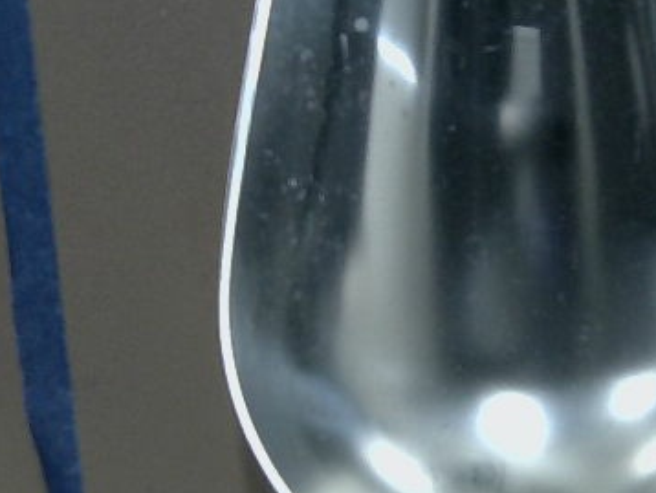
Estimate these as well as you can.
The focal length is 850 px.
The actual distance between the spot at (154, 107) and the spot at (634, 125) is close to 9.1 centimeters.
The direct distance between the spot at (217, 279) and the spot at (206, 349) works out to 1.5 centimeters.
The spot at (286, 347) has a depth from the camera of 13.7 centimeters.
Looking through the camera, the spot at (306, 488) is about 12.8 centimeters away.
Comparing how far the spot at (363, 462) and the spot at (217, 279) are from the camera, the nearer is the spot at (363, 462).
